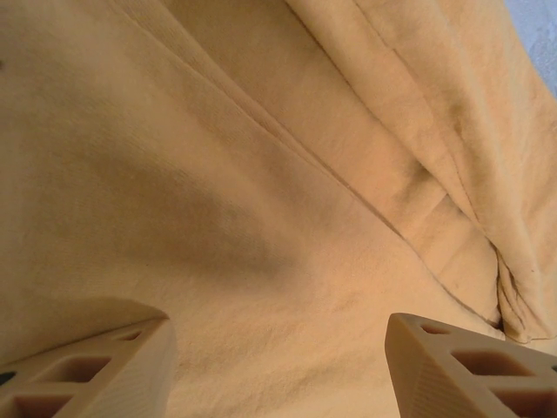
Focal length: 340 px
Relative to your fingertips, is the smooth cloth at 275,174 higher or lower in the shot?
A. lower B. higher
B. higher
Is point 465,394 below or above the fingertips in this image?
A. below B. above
A. below
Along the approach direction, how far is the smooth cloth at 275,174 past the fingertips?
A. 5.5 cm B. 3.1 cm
B. 3.1 cm
